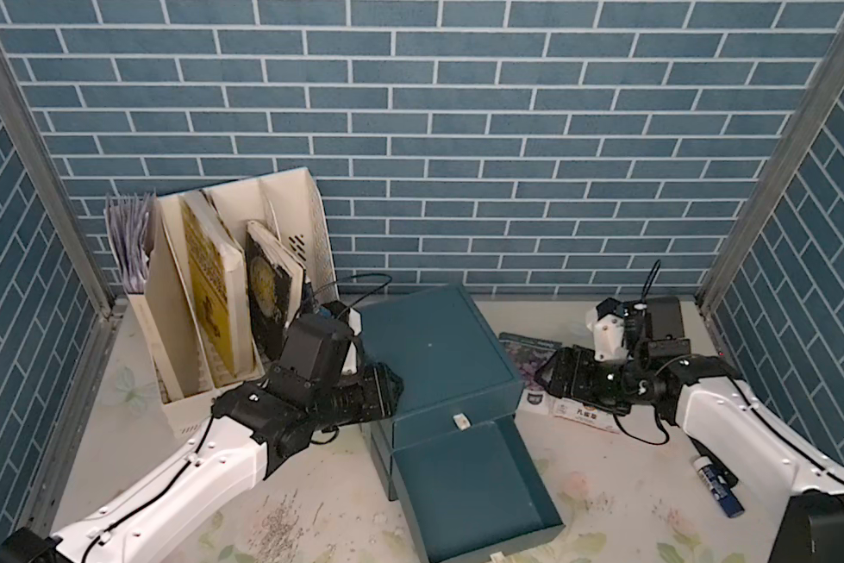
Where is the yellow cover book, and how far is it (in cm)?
(223, 291), 95.7 cm
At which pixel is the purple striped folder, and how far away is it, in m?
(130, 216), 0.925 m
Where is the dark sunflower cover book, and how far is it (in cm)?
(275, 275), 100.3 cm
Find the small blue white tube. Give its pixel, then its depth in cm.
(720, 488), 96.4 cm
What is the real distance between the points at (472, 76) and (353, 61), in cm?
17.7
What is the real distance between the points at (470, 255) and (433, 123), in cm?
28.1
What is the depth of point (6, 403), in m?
0.953
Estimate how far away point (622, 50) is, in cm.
90.5
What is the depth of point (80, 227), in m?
1.125
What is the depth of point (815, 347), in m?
0.977
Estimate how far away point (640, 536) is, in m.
0.940
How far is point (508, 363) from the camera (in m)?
0.850
